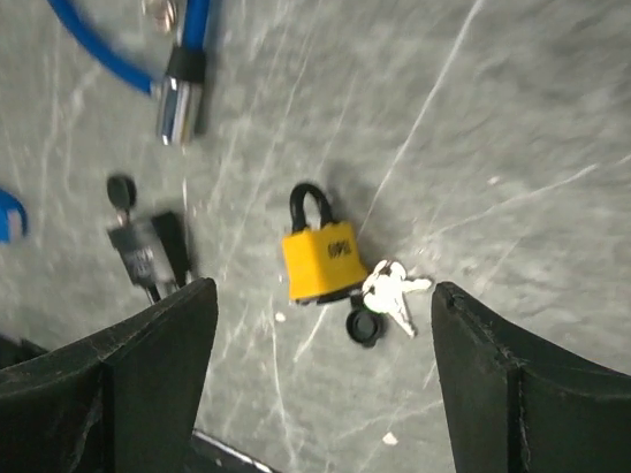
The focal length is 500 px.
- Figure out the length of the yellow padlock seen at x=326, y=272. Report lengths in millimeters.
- 66 millimeters.
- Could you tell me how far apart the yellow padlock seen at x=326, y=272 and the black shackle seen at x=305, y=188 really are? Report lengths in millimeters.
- 52 millimeters.
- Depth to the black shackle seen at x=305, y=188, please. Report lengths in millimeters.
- 282 millimeters.
